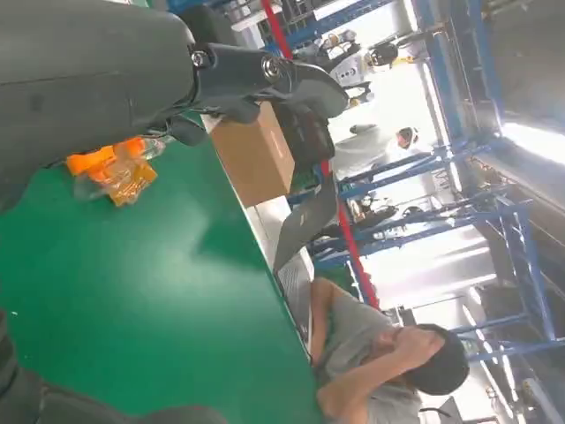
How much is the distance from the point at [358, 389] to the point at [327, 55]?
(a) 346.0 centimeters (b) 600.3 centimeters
a
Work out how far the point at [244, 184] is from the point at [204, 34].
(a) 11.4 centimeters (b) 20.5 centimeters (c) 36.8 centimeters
c
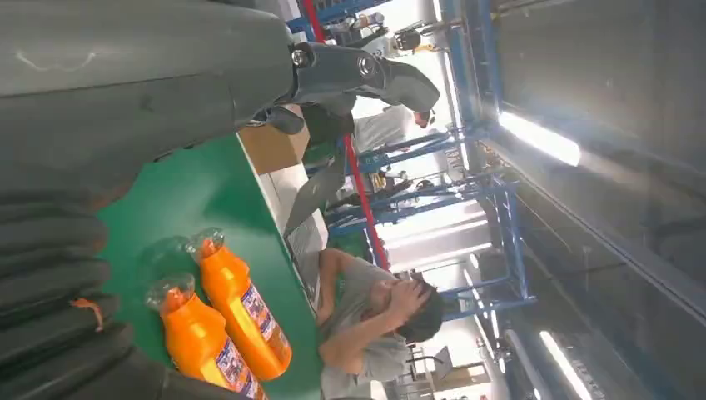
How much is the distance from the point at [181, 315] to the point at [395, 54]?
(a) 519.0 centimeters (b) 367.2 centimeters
b
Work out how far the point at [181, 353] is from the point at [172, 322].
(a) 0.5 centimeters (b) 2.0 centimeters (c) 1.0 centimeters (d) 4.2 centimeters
d
